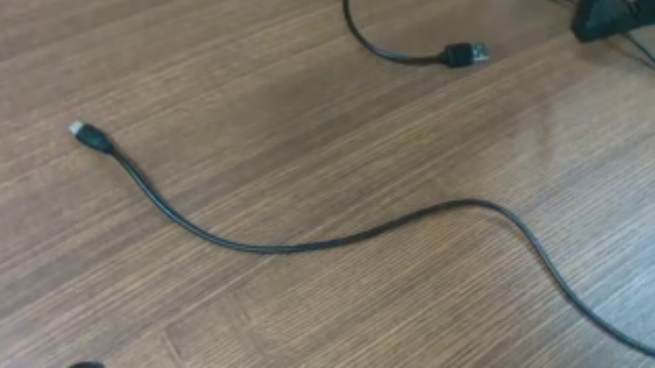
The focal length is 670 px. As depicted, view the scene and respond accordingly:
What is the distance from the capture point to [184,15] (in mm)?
442

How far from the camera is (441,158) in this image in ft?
1.348

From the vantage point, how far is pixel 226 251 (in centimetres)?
37.1

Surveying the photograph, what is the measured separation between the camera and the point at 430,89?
1.427 feet

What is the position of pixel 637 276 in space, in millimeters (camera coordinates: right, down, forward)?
(189, 57, 385)

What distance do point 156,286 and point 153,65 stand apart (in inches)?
5.49

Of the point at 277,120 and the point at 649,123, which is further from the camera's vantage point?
the point at 649,123

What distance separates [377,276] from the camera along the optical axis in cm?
37.1

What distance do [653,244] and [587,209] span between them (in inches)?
1.87

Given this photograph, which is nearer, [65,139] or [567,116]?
[65,139]

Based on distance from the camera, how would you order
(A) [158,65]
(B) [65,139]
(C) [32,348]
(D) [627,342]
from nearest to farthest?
1. (C) [32,348]
2. (D) [627,342]
3. (B) [65,139]
4. (A) [158,65]

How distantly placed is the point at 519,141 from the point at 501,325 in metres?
0.125

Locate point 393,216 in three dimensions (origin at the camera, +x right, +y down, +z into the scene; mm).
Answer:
(39, 19, 389)

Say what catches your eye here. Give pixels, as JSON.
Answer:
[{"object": "cable", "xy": [534, 242]}]

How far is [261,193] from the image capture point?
0.389 m

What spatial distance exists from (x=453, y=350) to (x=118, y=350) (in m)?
0.166

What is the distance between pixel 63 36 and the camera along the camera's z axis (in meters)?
0.425

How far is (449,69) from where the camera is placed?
1.461ft
